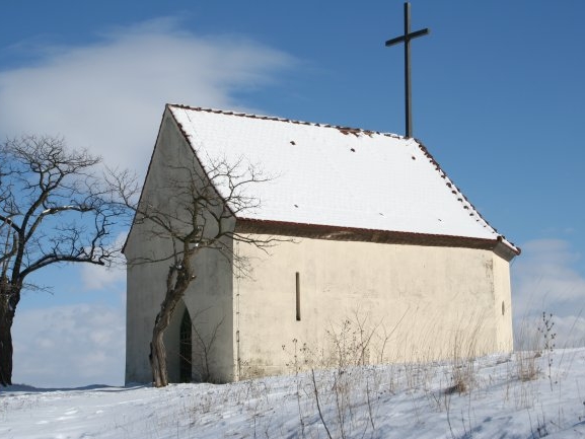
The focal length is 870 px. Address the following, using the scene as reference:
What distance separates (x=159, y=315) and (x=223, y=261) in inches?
80.7

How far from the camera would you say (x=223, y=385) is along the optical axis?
18629 mm

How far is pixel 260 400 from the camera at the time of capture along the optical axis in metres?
12.6

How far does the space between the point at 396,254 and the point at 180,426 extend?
12.5 metres

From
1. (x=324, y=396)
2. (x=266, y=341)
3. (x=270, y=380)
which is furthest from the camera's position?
(x=266, y=341)

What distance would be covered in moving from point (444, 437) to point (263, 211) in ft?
46.9

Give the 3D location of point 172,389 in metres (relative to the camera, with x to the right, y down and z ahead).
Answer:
(-2.61, 3.72, 19.00)

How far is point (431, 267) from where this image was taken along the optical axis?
2410cm

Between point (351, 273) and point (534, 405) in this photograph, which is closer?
point (534, 405)

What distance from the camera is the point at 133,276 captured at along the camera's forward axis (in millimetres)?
26984

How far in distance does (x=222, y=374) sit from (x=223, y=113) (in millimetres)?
8125

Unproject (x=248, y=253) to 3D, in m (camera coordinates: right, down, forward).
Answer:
(-1.07, 0.84, 21.28)

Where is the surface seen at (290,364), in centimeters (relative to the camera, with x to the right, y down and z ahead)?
(-5, 353, 2117)

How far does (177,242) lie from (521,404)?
16.7 meters

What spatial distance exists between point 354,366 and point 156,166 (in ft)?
40.7

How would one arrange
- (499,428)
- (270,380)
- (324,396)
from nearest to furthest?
(499,428), (324,396), (270,380)

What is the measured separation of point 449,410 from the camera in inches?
341

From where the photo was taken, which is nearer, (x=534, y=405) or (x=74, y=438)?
(x=534, y=405)

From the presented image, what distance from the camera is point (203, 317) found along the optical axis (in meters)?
22.1

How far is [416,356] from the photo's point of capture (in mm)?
23274

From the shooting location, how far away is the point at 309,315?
21746mm

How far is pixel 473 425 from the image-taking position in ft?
25.8

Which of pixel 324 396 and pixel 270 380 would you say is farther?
pixel 270 380
